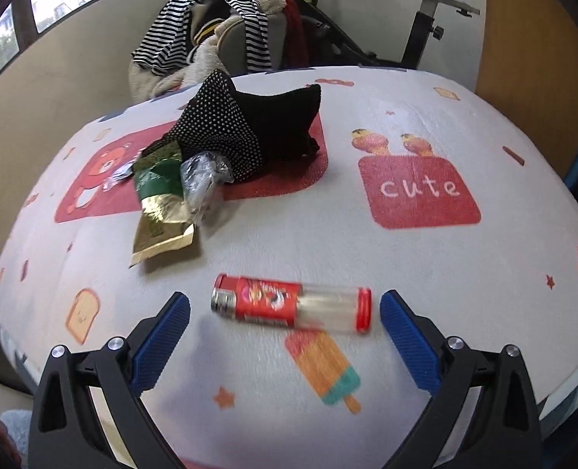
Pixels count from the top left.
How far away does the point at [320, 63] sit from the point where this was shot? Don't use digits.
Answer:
thirty-one inches
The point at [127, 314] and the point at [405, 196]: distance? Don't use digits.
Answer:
eight inches
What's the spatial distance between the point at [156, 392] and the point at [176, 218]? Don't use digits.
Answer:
five inches
